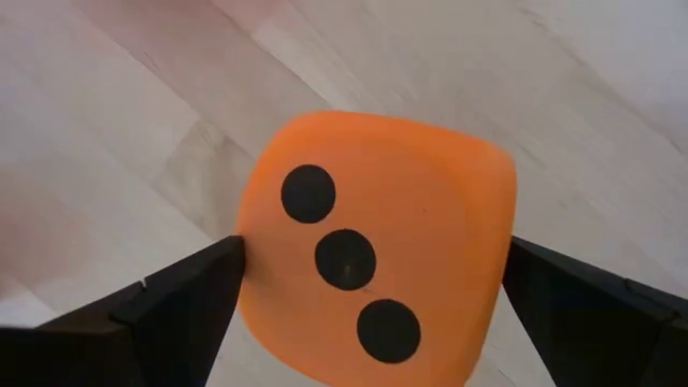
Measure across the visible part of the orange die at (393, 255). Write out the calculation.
Physical span ≈ 7.5 cm
Endpoints: (240, 235), (502, 270)
Apparent span = √((502 − 240)² + (270 − 235)²) = 264 px
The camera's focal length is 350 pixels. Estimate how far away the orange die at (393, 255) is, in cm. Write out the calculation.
Distance = focal length × physical span ÷ apparent span = 350 × 7.5 ÷ 264 = 9.9 cm
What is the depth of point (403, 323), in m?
0.096
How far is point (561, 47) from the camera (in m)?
0.165
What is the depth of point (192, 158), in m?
0.180
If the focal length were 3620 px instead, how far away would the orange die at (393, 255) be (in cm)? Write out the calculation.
Distance = focal length × physical span ÷ apparent span = 3620 × 7.5 ÷ 264 = 102.8 cm
